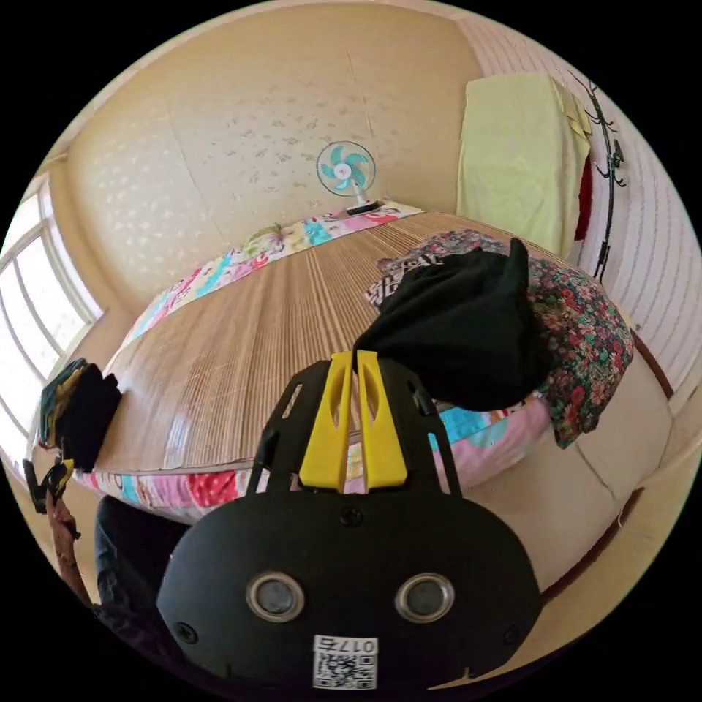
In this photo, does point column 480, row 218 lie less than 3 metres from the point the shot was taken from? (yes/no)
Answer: Yes
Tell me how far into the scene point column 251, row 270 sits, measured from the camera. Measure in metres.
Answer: 0.977 metres
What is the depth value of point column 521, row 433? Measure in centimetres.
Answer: 23.5 centimetres
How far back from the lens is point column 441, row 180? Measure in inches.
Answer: 53.0 inches
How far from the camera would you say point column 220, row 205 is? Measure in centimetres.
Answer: 124.2 centimetres
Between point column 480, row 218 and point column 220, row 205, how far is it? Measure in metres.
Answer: 2.325 metres
